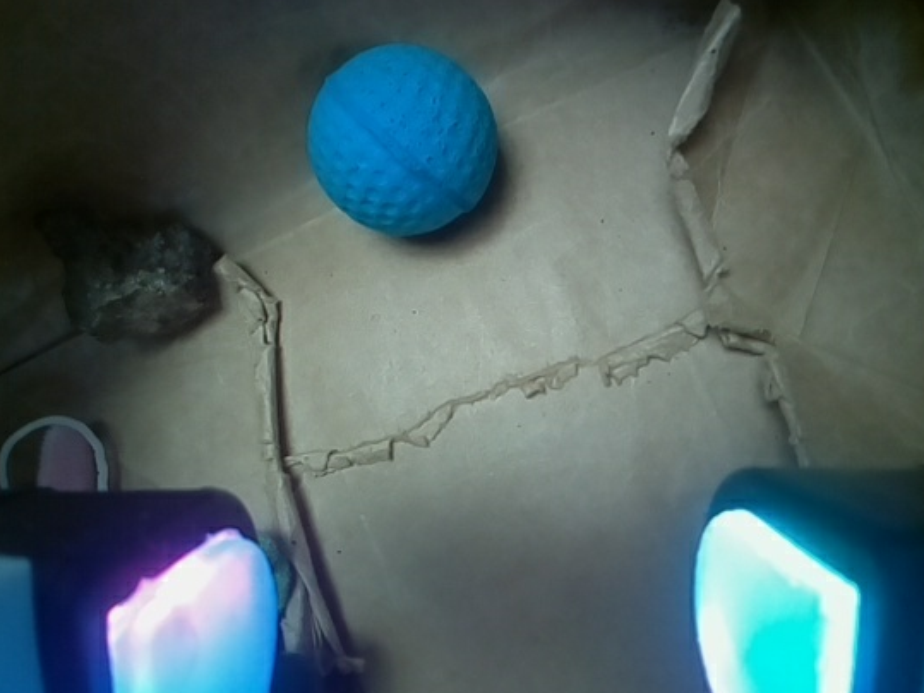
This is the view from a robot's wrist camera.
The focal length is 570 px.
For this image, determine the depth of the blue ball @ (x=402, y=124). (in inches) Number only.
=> 4.4
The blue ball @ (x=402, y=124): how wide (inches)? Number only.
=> 1.5
